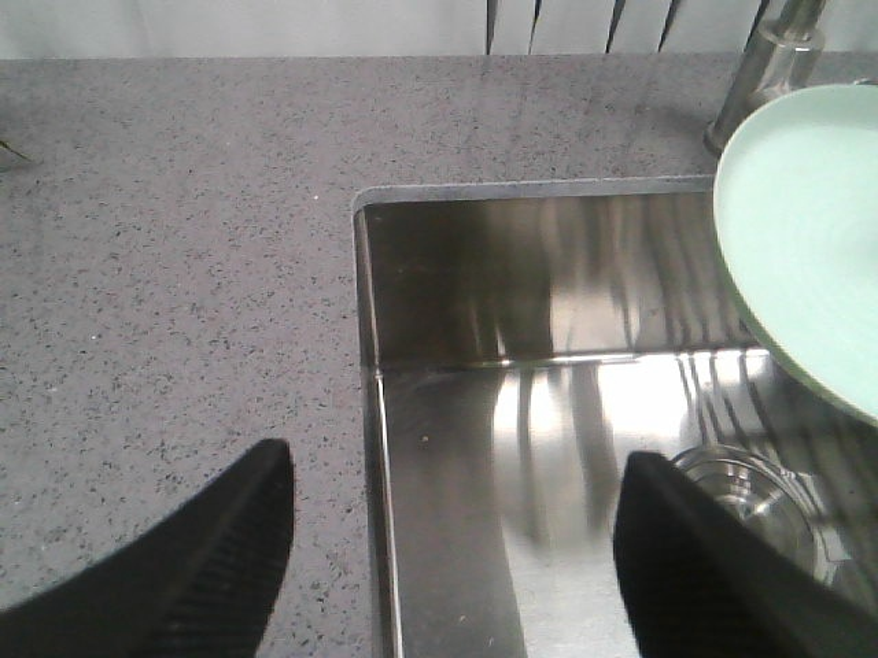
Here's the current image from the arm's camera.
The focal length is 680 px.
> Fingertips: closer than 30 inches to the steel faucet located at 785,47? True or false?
true
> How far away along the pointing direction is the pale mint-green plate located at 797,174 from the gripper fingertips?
25.4 centimetres
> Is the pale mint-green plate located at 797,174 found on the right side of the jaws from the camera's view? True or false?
true
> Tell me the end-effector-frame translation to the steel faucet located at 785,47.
right: 23.7 centimetres, then up: 6.0 centimetres, then forward: 35.4 centimetres
